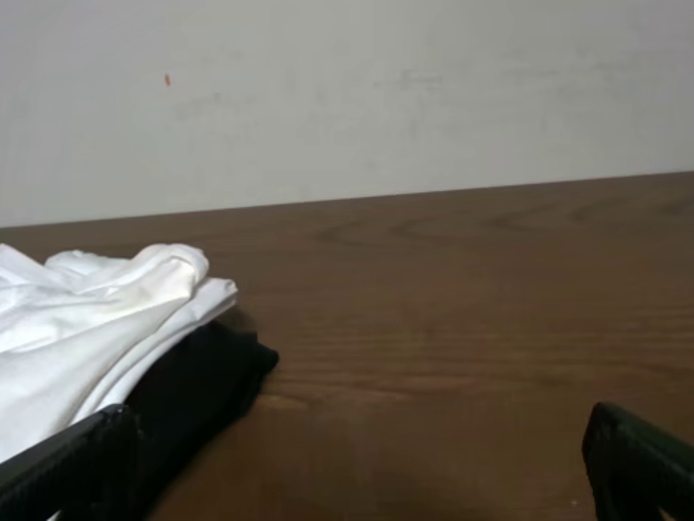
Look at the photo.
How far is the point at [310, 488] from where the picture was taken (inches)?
It's 10.7 inches away.
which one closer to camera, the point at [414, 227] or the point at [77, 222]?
Looks like the point at [414, 227].
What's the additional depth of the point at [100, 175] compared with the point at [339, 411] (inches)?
By about 11.3 inches.
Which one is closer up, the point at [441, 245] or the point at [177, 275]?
the point at [177, 275]
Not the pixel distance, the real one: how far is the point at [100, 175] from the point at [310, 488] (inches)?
The distance is about 19.9 inches.
